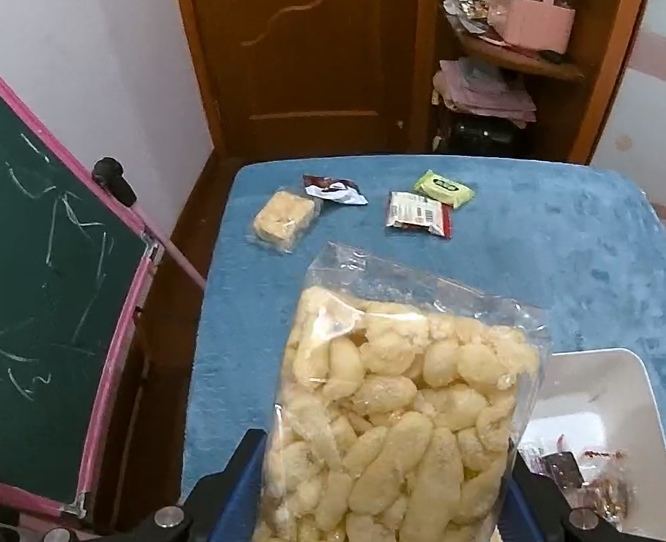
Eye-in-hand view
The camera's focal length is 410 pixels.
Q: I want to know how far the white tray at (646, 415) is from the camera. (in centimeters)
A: 25.8 centimeters
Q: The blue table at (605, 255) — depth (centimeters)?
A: 46.3 centimeters
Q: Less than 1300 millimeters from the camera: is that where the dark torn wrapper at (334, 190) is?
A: Yes
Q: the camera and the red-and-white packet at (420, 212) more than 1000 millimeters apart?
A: No
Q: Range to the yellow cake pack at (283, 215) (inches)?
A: 19.6 inches
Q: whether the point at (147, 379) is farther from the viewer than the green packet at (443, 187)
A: Yes
